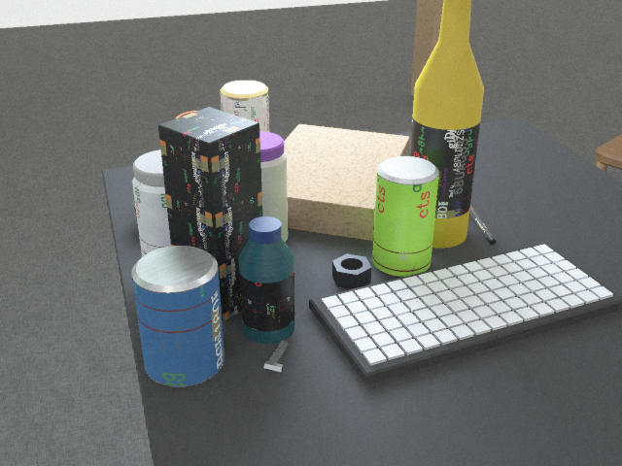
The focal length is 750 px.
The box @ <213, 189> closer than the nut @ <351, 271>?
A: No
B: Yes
B
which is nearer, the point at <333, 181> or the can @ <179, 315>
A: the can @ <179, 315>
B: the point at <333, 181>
A
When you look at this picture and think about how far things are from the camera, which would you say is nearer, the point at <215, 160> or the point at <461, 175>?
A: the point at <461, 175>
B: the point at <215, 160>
B
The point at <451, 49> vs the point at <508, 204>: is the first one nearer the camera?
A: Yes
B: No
A
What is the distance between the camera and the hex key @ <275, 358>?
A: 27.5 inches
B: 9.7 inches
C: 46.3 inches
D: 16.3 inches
A
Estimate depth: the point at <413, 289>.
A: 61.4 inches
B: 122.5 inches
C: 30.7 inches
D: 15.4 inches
C
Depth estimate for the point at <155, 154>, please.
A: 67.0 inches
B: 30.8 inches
B
